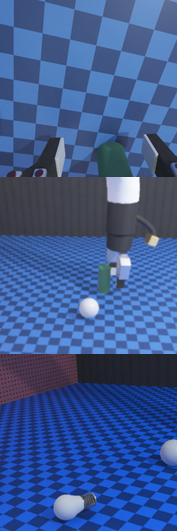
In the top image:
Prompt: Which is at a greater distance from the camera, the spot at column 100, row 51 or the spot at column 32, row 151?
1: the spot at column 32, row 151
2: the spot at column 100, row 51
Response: 1

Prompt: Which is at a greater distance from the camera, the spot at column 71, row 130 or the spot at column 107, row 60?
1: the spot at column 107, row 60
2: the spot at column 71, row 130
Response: 2

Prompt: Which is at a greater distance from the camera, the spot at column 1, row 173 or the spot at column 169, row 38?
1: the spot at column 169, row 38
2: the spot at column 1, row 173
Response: 2

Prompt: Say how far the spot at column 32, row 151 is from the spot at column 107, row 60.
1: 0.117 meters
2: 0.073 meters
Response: 1

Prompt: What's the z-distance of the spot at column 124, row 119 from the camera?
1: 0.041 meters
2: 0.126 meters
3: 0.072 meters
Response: 2

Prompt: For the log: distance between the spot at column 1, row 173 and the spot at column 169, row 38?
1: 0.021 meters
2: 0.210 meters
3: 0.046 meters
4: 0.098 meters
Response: 2

